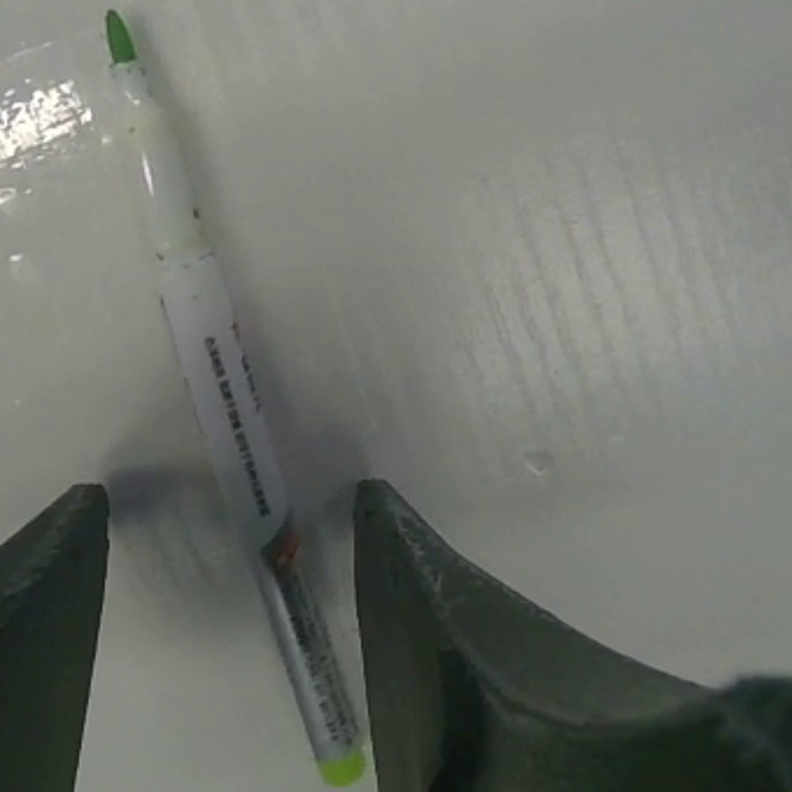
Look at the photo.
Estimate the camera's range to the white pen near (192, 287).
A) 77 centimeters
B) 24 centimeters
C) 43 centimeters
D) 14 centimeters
D)
